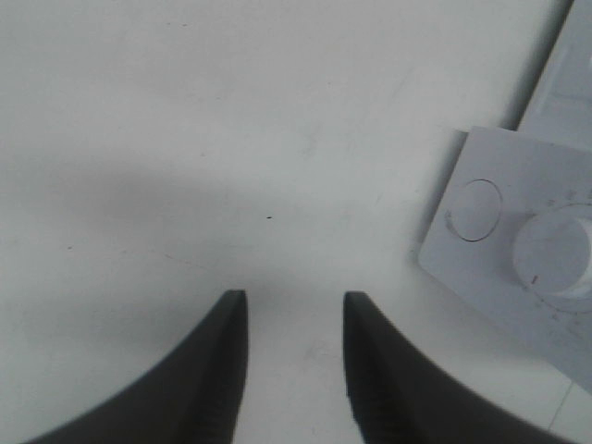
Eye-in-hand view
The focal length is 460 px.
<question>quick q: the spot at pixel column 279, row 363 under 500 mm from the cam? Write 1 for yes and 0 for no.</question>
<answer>1</answer>
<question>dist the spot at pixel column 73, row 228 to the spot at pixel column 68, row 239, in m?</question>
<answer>0.006</answer>
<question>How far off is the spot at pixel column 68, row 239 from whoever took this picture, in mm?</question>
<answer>230</answer>
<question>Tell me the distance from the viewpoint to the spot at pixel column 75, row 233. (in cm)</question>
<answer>23.0</answer>
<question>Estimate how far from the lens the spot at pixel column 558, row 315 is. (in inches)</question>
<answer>8.2</answer>
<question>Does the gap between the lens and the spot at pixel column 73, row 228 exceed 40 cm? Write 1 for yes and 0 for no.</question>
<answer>0</answer>
